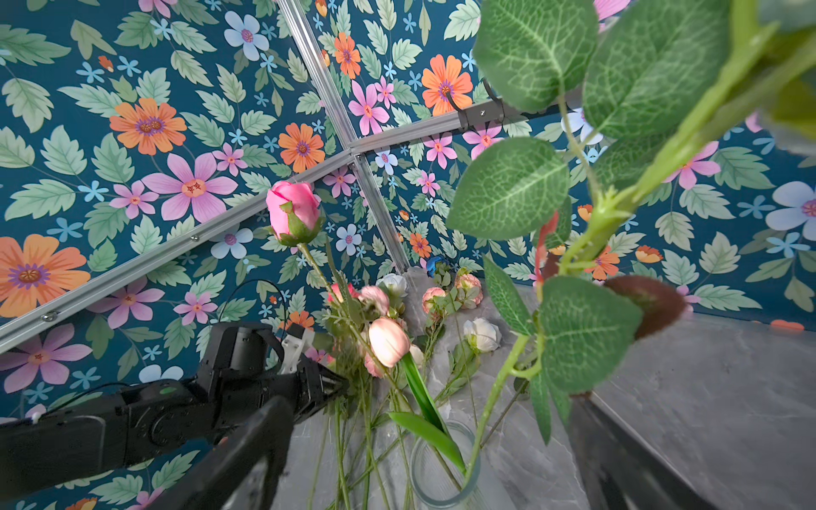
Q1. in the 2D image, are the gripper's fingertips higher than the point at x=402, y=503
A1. Yes.

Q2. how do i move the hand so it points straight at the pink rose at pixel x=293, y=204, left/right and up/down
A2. Left: 12 centimeters, then up: 0 centimeters.

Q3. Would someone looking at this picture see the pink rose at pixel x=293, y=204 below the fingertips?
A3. No.

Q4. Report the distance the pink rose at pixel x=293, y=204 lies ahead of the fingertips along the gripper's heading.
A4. 19 centimeters.

